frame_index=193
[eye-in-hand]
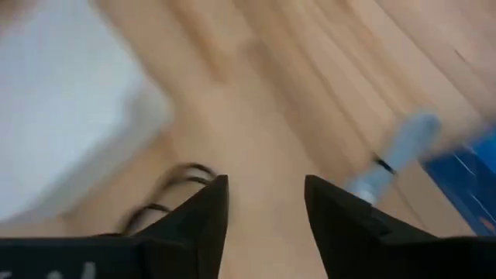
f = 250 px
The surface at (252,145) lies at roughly 0.24 m from the camera.
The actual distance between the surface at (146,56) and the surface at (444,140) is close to 0.31 m.
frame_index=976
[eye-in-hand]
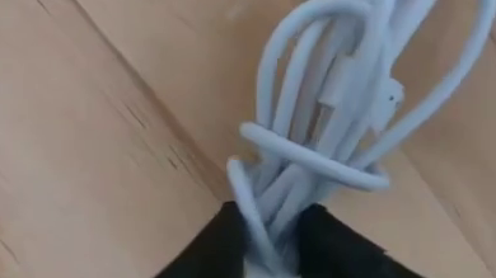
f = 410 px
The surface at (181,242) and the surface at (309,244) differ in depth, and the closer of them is the surface at (309,244).
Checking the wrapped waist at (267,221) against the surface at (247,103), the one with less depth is the wrapped waist at (267,221).
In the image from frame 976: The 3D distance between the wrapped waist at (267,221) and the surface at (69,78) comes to 0.08 m.
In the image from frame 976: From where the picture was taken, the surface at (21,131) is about 0.13 m away.
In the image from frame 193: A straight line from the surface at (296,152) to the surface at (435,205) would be 0.12 m long.
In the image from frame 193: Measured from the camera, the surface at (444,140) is 0.22 m away.
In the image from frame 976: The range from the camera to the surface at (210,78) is 0.12 m.
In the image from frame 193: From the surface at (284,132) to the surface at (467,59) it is 0.18 m.
